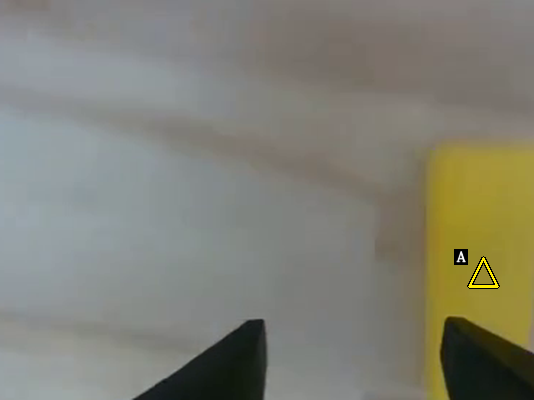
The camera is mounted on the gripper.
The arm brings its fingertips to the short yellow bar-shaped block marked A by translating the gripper 3.7 cm right, 0.7 cm up and 2.5 cm forward.
